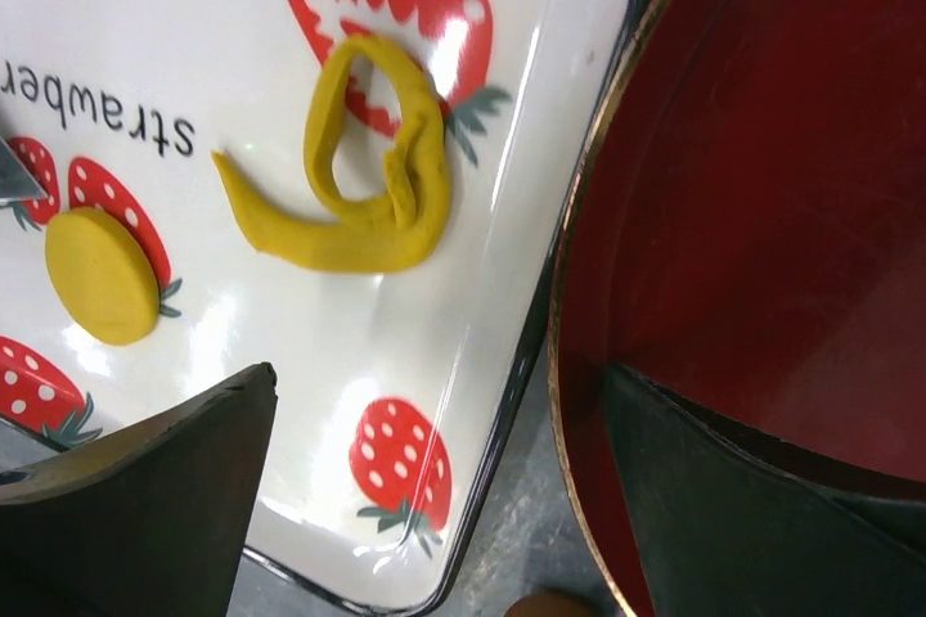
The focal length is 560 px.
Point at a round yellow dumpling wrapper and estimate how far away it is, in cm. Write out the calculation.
Pixel: (103, 274)
Endpoints: (69, 211), (135, 342)
Span in pixels = sqrt((135 - 69)**2 + (342 - 211)**2) = 147 px
Actual span ~ 5.3 cm
Depth = focal length * actual span / span in pixels = 560 * 5.3 / 147 = 20.2 cm
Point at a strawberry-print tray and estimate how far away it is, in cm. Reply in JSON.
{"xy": [287, 334], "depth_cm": 19.1}
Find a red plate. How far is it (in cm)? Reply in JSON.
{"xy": [826, 194], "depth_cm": 11.7}
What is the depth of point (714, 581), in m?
0.088
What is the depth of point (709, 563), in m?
0.090
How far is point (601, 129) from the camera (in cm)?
11.6
